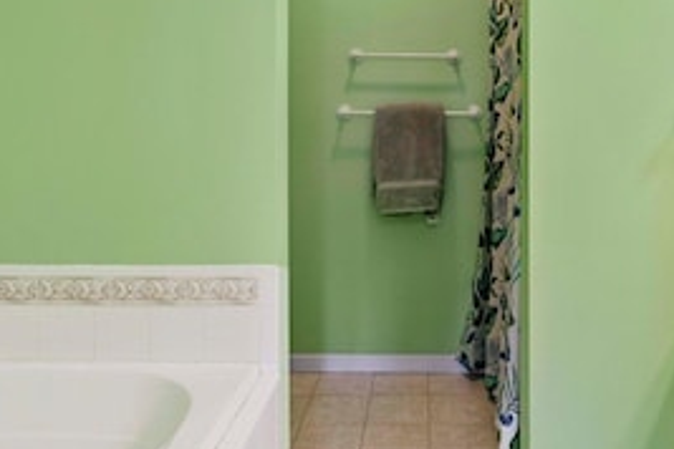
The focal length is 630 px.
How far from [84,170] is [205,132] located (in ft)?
1.07

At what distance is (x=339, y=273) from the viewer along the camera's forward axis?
9.74 ft

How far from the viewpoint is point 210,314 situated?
174 centimetres

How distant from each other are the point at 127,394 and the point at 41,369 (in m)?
0.23

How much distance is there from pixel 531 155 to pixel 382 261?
1.44 m

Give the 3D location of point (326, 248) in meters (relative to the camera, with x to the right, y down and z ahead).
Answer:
(-0.02, 0.08, 2.96)

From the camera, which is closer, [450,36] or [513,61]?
[513,61]

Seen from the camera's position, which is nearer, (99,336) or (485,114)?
(99,336)

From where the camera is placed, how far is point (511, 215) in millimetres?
2176

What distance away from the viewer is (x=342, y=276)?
297 cm

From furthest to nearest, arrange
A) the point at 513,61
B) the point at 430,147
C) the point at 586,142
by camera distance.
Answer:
the point at 430,147 → the point at 513,61 → the point at 586,142

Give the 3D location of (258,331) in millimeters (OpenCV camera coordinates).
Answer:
(-182, 254, 1728)

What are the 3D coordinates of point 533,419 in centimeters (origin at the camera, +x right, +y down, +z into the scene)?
(52, 49, 168)

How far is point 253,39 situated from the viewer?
62.7 inches

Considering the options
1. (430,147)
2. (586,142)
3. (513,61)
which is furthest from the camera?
(430,147)

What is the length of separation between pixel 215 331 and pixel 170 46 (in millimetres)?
744

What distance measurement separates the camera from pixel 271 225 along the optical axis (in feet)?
5.56

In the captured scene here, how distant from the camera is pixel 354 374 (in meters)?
3.02

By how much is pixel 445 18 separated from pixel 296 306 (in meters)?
1.48

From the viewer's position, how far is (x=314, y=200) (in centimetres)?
293

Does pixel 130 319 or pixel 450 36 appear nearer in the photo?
pixel 130 319

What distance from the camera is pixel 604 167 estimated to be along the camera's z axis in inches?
60.7

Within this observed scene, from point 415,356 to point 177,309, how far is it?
1.51 meters
